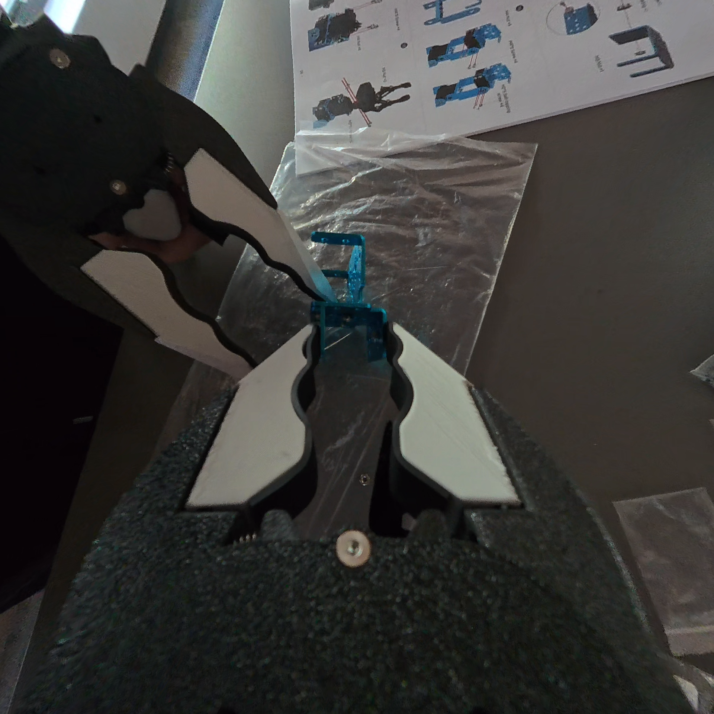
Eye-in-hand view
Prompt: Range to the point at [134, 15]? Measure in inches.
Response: Approximately 58 inches.

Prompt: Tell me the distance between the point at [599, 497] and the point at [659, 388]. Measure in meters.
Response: Approximately 0.06 meters.

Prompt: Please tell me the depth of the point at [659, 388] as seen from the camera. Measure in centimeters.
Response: Approximately 15 centimeters.

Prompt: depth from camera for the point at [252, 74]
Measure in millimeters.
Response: Approximately 270 millimeters.

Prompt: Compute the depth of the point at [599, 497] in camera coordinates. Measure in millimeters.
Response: Approximately 145 millimeters.

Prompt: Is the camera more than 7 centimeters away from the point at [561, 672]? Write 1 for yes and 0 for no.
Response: 0

